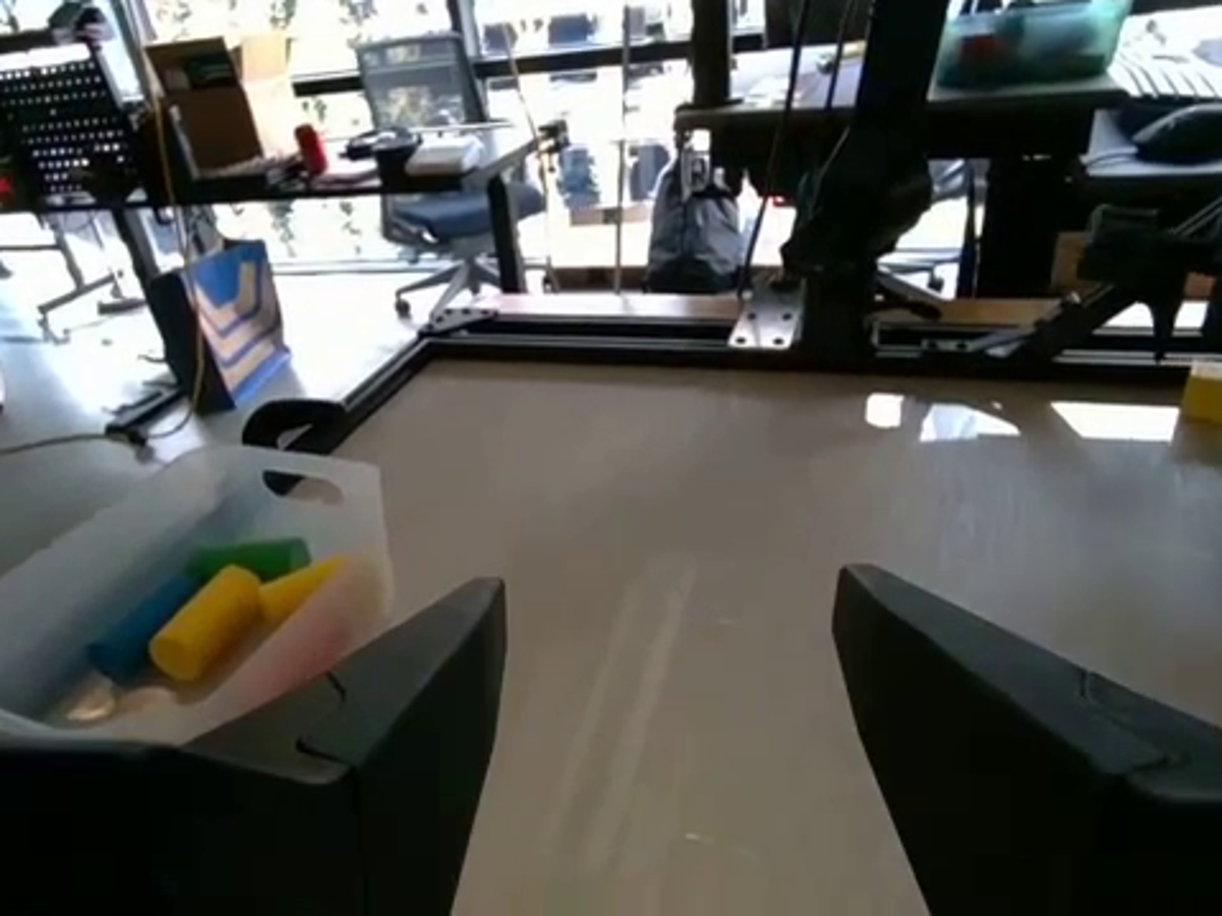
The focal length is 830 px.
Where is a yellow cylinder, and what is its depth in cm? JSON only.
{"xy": [207, 626], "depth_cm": 41.3}
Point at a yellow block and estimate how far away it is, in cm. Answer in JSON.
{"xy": [1215, 384], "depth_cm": 52.3}
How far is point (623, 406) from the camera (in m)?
0.644
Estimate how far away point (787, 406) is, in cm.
61.4
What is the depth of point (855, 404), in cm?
60.5
